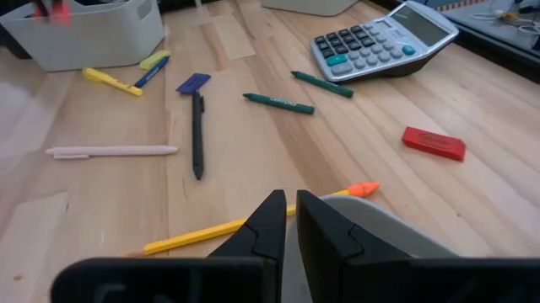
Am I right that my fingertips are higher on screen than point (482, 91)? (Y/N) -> N.
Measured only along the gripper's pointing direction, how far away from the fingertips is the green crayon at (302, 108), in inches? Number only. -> 7.6
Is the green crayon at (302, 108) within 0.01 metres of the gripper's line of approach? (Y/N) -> N.
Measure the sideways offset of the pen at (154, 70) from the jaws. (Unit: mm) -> left: 176
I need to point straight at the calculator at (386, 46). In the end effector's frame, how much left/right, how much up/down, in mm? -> right: 130, then up: 63
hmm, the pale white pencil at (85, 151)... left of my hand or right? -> left
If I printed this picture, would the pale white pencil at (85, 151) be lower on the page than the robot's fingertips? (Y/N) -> N.
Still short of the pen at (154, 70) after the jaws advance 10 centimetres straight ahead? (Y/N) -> Y.
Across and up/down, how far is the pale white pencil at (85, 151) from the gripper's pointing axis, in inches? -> left: 7.8, then down: 1.6
